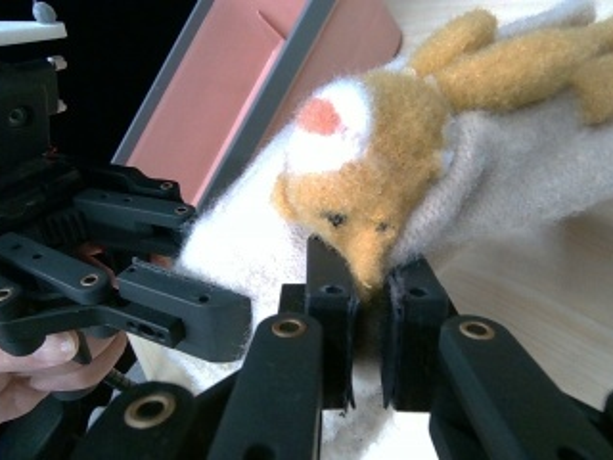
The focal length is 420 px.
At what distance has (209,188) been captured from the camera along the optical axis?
0.245m

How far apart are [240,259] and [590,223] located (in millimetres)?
161

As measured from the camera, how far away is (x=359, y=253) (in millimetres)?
90

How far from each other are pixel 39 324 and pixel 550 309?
0.198 meters

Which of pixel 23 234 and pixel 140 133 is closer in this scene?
pixel 23 234

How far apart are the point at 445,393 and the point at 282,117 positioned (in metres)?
0.215

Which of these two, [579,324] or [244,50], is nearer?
[579,324]

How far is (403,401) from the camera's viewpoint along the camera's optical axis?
81mm

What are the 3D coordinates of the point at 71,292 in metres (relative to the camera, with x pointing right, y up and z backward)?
(-0.068, -0.018, -0.121)

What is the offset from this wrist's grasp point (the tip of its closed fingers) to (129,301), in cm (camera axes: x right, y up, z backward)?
(-6.6, -1.3, -1.6)

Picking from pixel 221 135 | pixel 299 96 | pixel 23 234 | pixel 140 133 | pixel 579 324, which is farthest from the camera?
pixel 221 135

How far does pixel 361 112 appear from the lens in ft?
0.272

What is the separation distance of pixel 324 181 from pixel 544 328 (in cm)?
15.1

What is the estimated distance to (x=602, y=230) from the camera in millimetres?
181

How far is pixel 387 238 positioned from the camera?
89 mm

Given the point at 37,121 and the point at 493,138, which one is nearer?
the point at 493,138

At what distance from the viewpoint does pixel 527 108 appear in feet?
0.292

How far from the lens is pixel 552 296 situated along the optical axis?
0.610 feet

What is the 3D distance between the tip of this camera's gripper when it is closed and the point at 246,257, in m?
0.032

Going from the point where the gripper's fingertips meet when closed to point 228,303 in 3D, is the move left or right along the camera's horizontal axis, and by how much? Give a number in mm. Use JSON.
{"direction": "left", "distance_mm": 33}

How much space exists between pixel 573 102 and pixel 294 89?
0.626 ft

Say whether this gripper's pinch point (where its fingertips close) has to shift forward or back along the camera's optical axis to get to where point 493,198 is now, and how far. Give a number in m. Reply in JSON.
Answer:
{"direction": "back", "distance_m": 0.021}

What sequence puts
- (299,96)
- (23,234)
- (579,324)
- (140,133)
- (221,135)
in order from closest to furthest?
(23,234) → (579,324) → (299,96) → (140,133) → (221,135)

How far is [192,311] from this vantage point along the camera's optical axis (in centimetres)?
12.1

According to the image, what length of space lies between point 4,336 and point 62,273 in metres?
0.022

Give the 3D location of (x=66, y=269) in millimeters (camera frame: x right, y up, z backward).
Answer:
(-73, -12, -128)

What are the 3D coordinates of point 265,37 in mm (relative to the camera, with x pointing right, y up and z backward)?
(-42, 197, -425)
